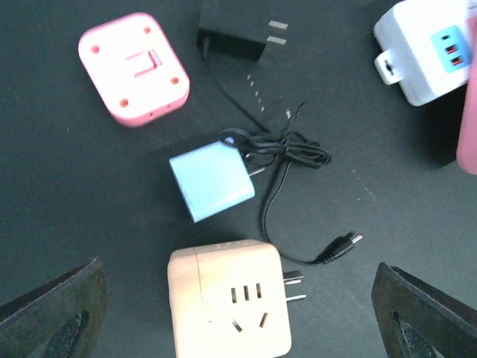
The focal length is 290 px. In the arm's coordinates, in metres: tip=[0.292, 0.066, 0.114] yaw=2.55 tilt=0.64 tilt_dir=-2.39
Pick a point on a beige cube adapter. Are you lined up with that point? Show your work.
Beige cube adapter: pixel (228, 303)
Where the gripper would land if it went straight down: (223, 265)
Error right in the image ≈ 0.003 m
Error up in the image ≈ -0.019 m
Image right, in the arm's axes = (cos(yaw), sin(yaw)) = (cos(2.55), sin(2.55)) = (-0.830, 0.558)
Image up, in the arm's axes = (-sin(yaw), cos(yaw)) = (-0.558, -0.830)
Move = error right × image right + error up × image up = 0.003 × (-0.830, 0.558) + (-0.019) × (-0.558, -0.830) = (0.008, 0.017) m
Target = tip + move = (0.292, 0.066) + (0.008, 0.017) = (0.300, 0.083) m
Length of the move = √(0.008² + 0.017²) = 0.019 m
Lined up (within 0.02 m)? 0.019 < 0.02, so yes
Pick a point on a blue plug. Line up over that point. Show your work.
Blue plug: pixel (212, 181)
Where the gripper would land if it went straight down: (223, 265)
Error right in the image ≈ -0.005 m
Error up in the image ≈ 0.047 m
Image right, in the arm's axes = (cos(yaw), sin(yaw)) = (cos(2.55), sin(2.55)) = (-0.830, 0.558)
Image up, in the arm's axes = (-sin(yaw), cos(yaw)) = (-0.558, -0.830)
Move = error right × image right + error up × image up = -0.005 × (-0.830, 0.558) + 0.047 × (-0.558, -0.830) = (-0.022, -0.042) m
Target = tip + move = (0.292, 0.066) + (-0.022, -0.042) = (0.270, 0.024) m
Length of the move = √((-0.022)² + (-0.042)²) = 0.047 m
Lined up to begin with (within 0.02 m)? 0.047 ≥ 0.02, so no
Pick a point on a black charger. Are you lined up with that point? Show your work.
Black charger: pixel (234, 33)
Where the gripper would land if it went straight down: (223, 265)
Error right in the image ≈ 0.007 m
Error up in the image ≈ 0.149 m
Image right, in the arm's axes = (cos(yaw), sin(yaw)) = (cos(2.55), sin(2.55)) = (-0.830, 0.558)
Image up, in the arm's axes = (-sin(yaw), cos(yaw)) = (-0.558, -0.830)
Move = error right × image right + error up × image up = 0.007 × (-0.830, 0.558) + 0.149 × (-0.558, -0.830) = (-0.089, -0.120) m
Target = tip + move = (0.292, 0.066) + (-0.089, -0.120) = (0.203, -0.054) m
Length of the move = √((-0.089)² + (-0.120)²) = 0.149 m
Lined up (within 0.02 m)? 0.149 ≥ 0.02, so no
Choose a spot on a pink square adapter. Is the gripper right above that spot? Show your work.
Pink square adapter: pixel (135, 67)
Where the gripper would land if it went straight down: (223, 265)
Error right in the image ≈ -0.058 m
Error up in the image ≈ 0.122 m
Image right, in the arm's axes = (cos(yaw), sin(yaw)) = (cos(2.55), sin(2.55)) = (-0.830, 0.558)
Image up, in the arm's axes = (-sin(yaw), cos(yaw)) = (-0.558, -0.830)
Move = error right × image right + error up × image up = -0.058 × (-0.830, 0.558) + 0.122 × (-0.558, -0.830) = (-0.020, -0.134) m
Target = tip + move = (0.292, 0.066) + (-0.020, -0.134) = (0.272, -0.068) m
Length of the move = √((-0.020)² + (-0.134)²) = 0.135 m
Lined up (within 0.02 m)? 0.135 ≥ 0.02, so no
